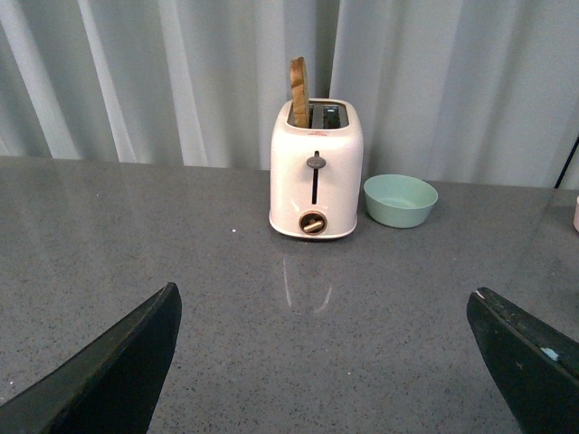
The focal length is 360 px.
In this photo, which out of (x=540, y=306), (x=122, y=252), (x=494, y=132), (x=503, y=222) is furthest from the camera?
(x=494, y=132)

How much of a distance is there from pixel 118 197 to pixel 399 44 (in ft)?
1.878

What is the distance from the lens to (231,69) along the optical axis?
26.92 inches

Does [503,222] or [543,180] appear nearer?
[503,222]

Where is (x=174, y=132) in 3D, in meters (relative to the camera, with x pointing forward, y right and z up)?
(0.762, -0.243, 0.190)

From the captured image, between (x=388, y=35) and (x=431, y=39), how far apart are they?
0.070 meters

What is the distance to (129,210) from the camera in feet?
2.061

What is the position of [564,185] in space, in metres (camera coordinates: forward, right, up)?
(0.722, 0.555, 0.073)

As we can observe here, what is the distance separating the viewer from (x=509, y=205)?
658mm

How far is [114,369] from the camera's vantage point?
0.069 metres

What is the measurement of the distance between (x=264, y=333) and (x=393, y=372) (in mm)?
139

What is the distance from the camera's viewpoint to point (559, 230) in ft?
1.931

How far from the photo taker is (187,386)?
0.340 m

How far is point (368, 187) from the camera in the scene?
2.054 feet

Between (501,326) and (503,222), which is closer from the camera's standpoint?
(501,326)

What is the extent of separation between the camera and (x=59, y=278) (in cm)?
47.1

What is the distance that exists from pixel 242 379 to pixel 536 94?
67.2cm
